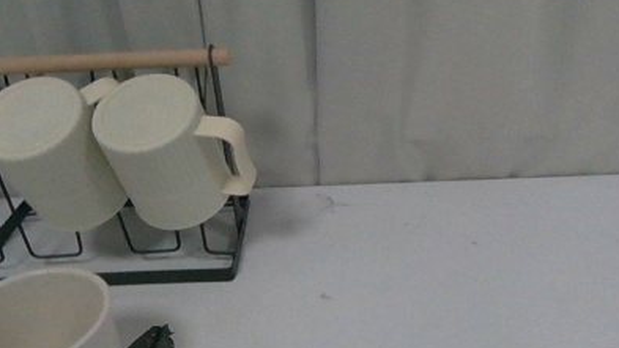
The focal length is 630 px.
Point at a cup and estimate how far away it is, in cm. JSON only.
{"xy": [159, 142], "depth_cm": 41.5}
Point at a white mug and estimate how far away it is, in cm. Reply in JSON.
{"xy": [30, 337], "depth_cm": 40.3}
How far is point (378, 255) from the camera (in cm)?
54.9
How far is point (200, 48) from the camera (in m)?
0.528
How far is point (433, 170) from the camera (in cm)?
64.5
